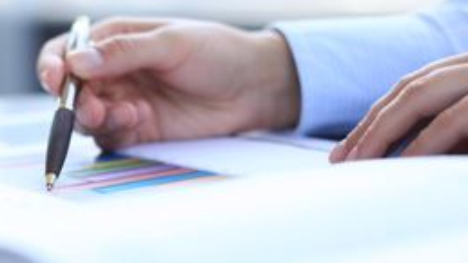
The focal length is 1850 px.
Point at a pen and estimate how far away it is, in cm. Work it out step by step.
Position in the image: (66, 107)
Edges: (49, 189), (82, 17)
Span in the image = sqrt((82 - 49)^2 + (189 - 17)^2) = 175 px
Actual span ≈ 9.5 cm
Distance from the camera = focal length * actual span / span in the image = 1850 * 9.5 / 175 = 100.4 cm
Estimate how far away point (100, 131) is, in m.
1.07
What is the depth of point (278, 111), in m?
1.13
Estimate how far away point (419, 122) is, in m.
0.93
